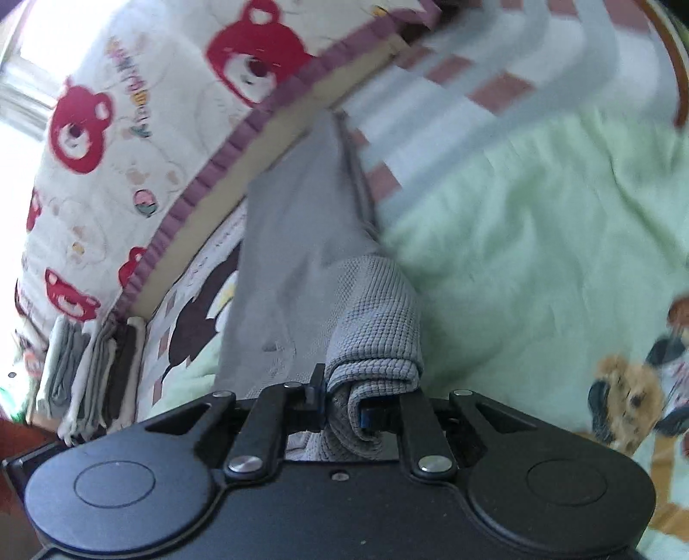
what depth is pixel x=585, y=172 at
(A) 9.7 cm (B) 15.2 cm
B
what depth is pixel x=149, y=142 at
(A) 24.9 cm (B) 52.7 cm
B
what depth is pixel x=119, y=206 at
(A) 61.2 cm (B) 120.0 cm
A
what depth is pixel x=284, y=120 at
(A) 88.1 cm (B) 136.6 cm (C) 36.7 cm (D) 56.9 cm
D
what depth is pixel x=557, y=313 at
(A) 8.0 cm (B) 15.6 cm (C) 2.1 cm (D) 4.1 cm
B
what depth is pixel x=308, y=203 at
(A) 63.9 cm (B) 18.2 cm (C) 27.6 cm (D) 42.0 cm
D
What's the camera's distance to pixel x=265, y=121?
(A) 188.7 cm (B) 55.8 cm (C) 347.0 cm (D) 102.6 cm
B
